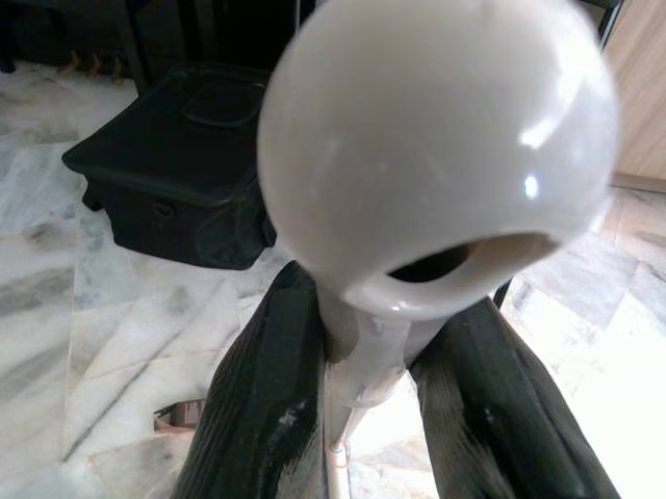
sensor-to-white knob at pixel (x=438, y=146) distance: 2.3in
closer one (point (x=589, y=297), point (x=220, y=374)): point (x=220, y=374)
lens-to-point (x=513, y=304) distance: 40.1in
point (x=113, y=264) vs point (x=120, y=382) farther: point (x=113, y=264)
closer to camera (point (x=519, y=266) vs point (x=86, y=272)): point (x=519, y=266)
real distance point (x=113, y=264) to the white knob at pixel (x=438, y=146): 41.6in
